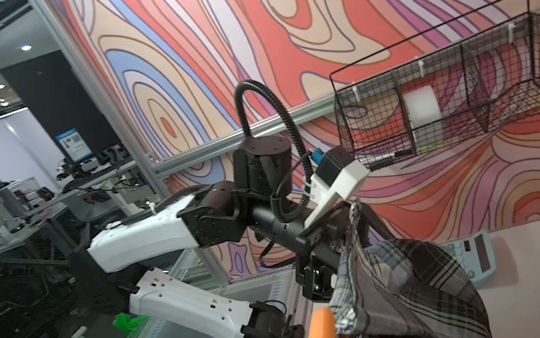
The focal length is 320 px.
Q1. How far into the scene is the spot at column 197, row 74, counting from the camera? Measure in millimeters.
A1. 730 mm

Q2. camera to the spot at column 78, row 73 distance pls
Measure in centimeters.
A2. 77.1 cm

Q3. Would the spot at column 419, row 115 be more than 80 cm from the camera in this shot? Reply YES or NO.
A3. NO

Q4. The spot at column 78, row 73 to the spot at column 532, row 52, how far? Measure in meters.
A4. 0.902 m

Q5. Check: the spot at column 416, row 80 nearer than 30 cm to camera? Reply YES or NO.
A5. NO

